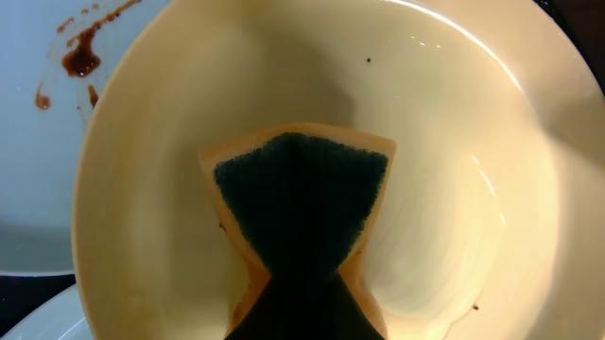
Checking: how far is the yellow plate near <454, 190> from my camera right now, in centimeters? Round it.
about 13 centimeters
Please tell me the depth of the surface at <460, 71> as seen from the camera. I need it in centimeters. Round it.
about 13 centimeters
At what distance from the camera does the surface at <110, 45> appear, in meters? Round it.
about 0.12 meters
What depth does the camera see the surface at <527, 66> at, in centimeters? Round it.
about 12 centimeters
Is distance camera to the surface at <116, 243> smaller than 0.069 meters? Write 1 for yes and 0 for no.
0
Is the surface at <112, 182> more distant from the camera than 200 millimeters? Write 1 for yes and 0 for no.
0
